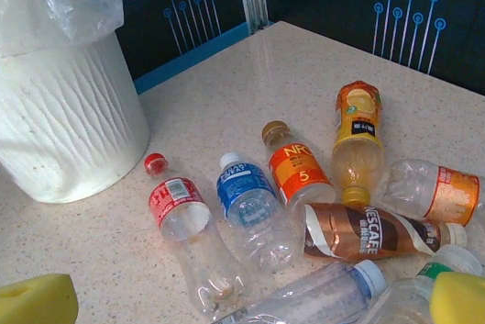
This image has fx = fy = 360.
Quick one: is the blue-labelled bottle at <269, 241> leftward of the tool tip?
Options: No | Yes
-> No
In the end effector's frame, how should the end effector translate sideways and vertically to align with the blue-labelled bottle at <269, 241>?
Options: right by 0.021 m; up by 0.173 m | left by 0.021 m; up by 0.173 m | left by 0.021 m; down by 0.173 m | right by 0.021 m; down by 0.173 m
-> right by 0.021 m; down by 0.173 m
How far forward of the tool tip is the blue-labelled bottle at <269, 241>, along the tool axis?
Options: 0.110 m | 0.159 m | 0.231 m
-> 0.231 m
